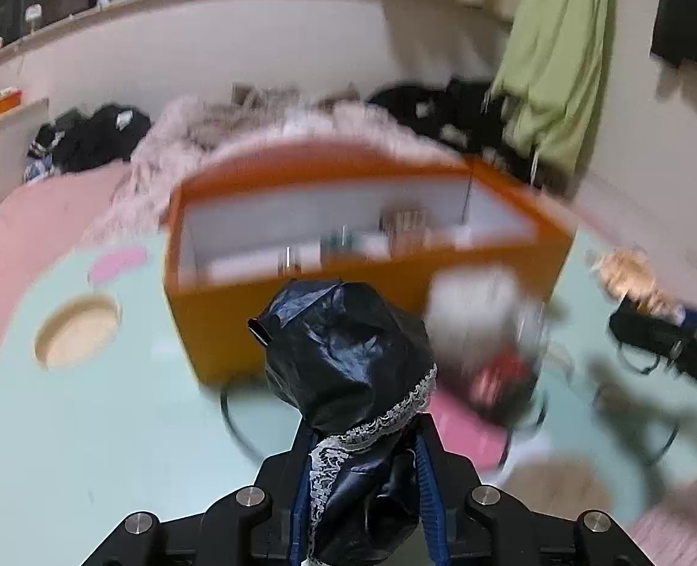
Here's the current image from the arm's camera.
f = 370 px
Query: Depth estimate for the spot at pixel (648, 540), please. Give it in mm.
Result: 106 mm
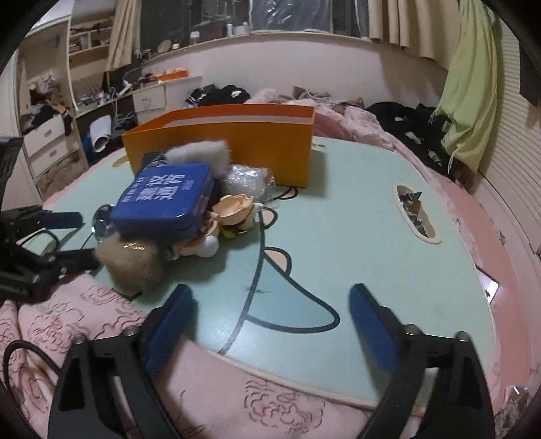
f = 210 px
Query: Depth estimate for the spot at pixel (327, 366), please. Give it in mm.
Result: 91 mm
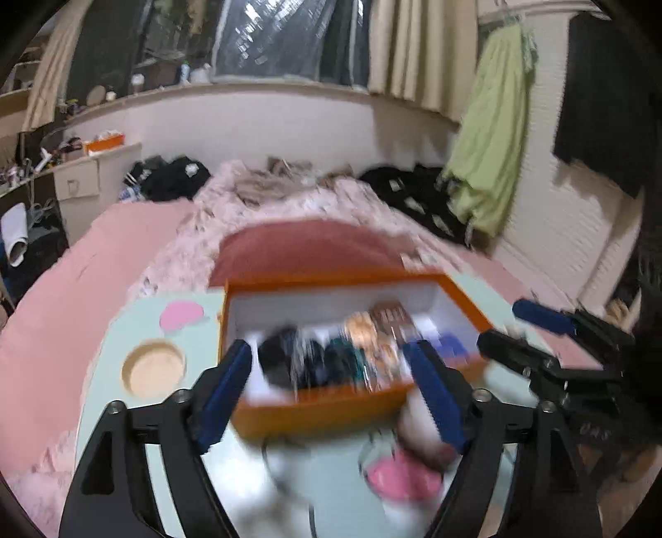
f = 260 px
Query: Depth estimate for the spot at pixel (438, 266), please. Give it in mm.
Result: 739 mm
